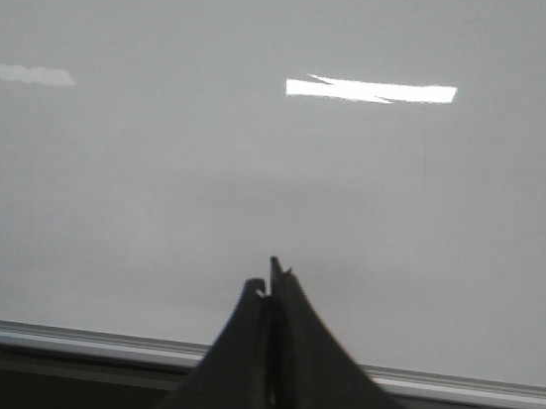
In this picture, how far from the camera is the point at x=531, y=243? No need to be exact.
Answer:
approx. 33 centimetres
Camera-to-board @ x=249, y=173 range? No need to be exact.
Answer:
approx. 35 centimetres
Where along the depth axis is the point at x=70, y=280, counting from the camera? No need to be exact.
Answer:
approx. 38 centimetres
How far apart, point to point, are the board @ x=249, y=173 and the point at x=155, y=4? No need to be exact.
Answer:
approx. 14 centimetres
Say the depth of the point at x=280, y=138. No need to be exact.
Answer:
approx. 34 centimetres
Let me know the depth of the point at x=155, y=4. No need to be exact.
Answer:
approx. 34 centimetres
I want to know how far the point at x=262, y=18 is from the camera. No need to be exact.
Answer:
approx. 33 centimetres
